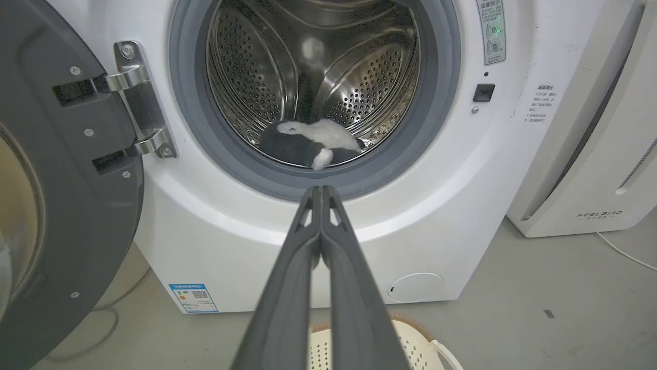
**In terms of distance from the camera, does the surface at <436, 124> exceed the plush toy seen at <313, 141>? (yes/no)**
no

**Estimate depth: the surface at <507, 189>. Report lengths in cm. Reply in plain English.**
The depth of the surface at <507, 189> is 37.5 cm.

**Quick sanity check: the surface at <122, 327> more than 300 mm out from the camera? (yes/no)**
yes

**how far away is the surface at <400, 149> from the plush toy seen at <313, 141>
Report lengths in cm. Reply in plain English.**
The Euclidean distance from the plush toy seen at <313, 141> to the surface at <400, 149> measures 17.9 cm.

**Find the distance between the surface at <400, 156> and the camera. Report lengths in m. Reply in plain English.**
The surface at <400, 156> is at a depth of 0.357 m.

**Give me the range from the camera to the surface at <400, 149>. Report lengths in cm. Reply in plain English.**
From the viewpoint of this photo, the surface at <400, 149> is 36.4 cm away.

